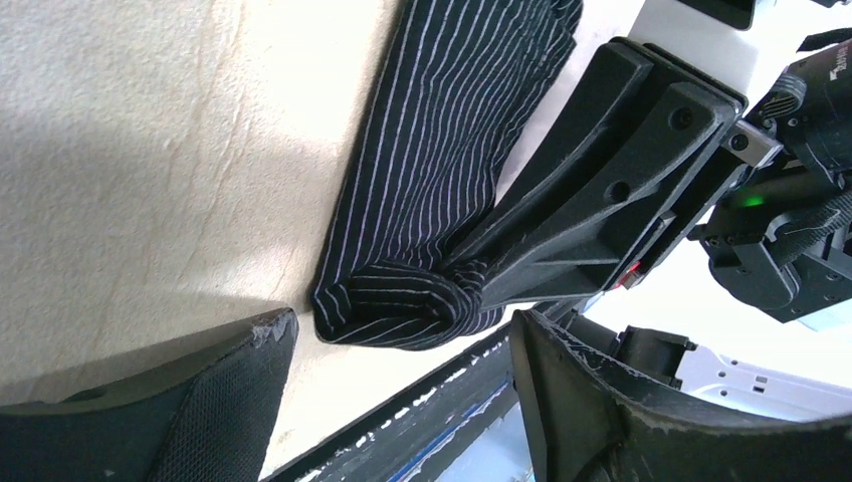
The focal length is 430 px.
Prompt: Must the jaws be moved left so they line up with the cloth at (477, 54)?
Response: No

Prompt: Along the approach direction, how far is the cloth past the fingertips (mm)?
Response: That'd be 77 mm.

